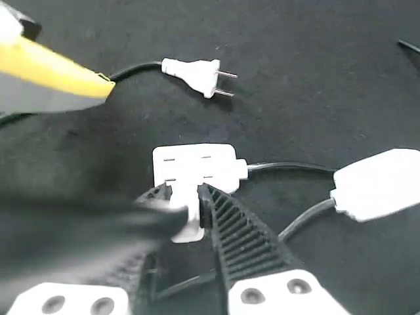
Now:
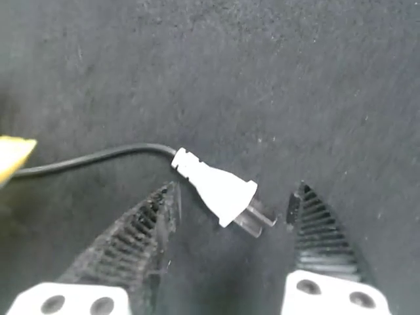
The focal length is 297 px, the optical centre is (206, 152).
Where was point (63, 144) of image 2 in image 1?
hidden
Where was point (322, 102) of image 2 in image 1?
[251, 18]
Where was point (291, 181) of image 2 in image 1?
[248, 68]
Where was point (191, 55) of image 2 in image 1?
[159, 13]
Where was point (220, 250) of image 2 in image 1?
[213, 120]
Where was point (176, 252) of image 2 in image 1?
[183, 128]
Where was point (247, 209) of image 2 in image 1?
[218, 78]
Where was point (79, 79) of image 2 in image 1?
[95, 41]
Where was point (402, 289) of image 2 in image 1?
[361, 120]
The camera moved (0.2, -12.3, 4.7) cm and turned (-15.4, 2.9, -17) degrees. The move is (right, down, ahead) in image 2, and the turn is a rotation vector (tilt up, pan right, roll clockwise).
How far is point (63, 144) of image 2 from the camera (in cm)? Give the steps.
In image 1: hidden, so can't triangulate
Depth by eye ≈ 13.5 cm
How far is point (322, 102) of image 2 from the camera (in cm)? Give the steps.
In image 1: (251, 18)
Lens distortion: small
With the camera's turn undone = (251, 18) rotated by (15.4, -2.9, 17) degrees = (298, -69)
Parallax in y = -69 − 102 = -171 px
Pixels from centre = -69 − 152 = -221 px
Depth = (focal length × move down − pixels from centre × move ahead) / parallax = (297 × (-12.3) − (-221) × 4.7) / (-171) = (-3653.1 − (-1038.7)) / (-171) = -2614.4 / (-171) = 15.3 cm
